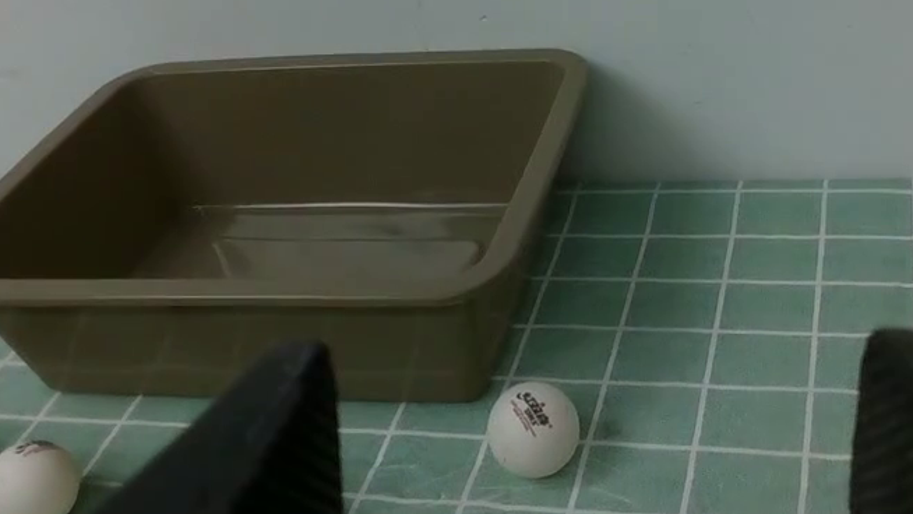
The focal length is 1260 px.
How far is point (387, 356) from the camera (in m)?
0.58
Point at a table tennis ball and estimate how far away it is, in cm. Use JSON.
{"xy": [532, 423], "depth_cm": 53.4}
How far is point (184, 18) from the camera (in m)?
0.77
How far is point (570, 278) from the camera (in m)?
0.68
